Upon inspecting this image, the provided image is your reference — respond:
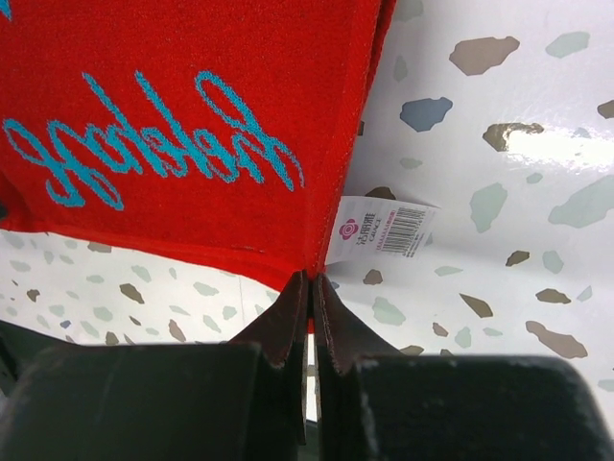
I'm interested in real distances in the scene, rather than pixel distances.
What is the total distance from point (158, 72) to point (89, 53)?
0.117ft

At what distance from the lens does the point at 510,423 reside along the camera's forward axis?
0.098 feet

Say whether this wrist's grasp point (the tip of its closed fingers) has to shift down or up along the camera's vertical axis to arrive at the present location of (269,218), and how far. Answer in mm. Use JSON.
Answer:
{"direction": "up", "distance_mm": 27}

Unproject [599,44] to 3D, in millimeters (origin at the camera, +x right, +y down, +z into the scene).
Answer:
(89, -60, 117)

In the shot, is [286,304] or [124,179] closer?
[286,304]

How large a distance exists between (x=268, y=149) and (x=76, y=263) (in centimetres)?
18.5

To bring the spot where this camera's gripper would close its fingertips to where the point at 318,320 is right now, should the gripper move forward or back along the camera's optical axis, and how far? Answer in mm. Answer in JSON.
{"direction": "back", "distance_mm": 53}

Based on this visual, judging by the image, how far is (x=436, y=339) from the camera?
7.73 inches

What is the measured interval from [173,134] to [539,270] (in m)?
0.17

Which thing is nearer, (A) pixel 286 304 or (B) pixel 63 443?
(B) pixel 63 443

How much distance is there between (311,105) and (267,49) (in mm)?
26

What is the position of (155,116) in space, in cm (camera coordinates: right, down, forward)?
(-7.3, -5.5, 17.3)

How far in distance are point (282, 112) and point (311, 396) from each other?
0.11 meters

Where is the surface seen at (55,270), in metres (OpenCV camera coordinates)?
(-0.191, 0.025, 0.274)

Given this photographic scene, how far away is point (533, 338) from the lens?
0.584 ft

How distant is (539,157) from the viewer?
0.453ft

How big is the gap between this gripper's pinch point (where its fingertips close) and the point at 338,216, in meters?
0.03

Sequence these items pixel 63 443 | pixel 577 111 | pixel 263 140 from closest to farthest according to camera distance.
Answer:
pixel 63 443 < pixel 577 111 < pixel 263 140

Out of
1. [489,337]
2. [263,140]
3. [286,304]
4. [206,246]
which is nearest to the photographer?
[286,304]

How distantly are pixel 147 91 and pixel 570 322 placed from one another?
216 mm

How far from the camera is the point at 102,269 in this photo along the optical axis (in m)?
0.26

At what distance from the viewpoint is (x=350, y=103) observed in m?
0.14

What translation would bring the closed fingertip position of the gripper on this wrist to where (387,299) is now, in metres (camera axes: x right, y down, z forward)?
(0.038, 0.014, 0.044)

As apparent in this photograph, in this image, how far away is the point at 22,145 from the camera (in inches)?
8.18

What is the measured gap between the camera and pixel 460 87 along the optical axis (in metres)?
0.14

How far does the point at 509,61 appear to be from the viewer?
126 millimetres

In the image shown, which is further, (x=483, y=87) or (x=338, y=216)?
(x=338, y=216)
